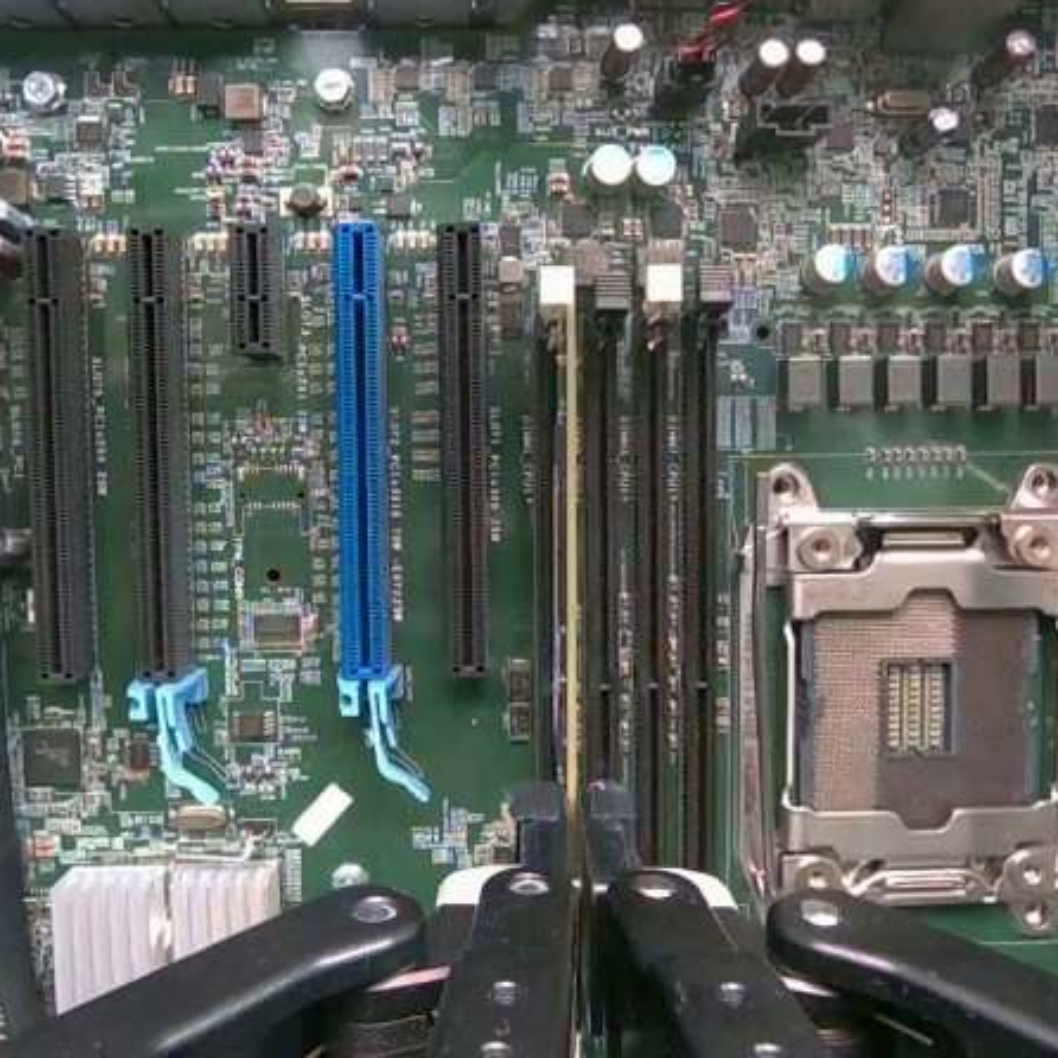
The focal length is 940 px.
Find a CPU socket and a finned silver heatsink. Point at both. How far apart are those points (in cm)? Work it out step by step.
CPU socket: pixel (914, 641), depth ≈ 19.8 cm
Finned silver heatsink: pixel (122, 916), depth ≈ 18.9 cm
Difference in the image plane ≈ 17.4 cm
Depth difference = 19.8 - 18.9 = 0.9 cm
Total distance = sqrt(difference in the image plane^2 + depth difference^2) = sqrt(17.4^2 + 0.9^2) = 17.4 cm
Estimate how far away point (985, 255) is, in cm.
19.8
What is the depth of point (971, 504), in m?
0.200
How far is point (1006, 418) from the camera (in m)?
0.200
